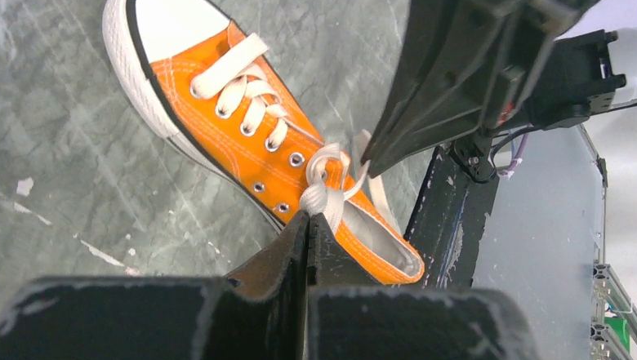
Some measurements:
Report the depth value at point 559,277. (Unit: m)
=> approx. 0.556m
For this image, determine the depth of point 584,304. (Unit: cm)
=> approx. 60.8cm
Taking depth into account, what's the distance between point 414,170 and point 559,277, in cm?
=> approx. 38.1cm
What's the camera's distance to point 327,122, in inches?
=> approx. 12.0in
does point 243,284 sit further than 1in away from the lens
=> yes
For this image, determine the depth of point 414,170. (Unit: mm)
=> approx. 369mm
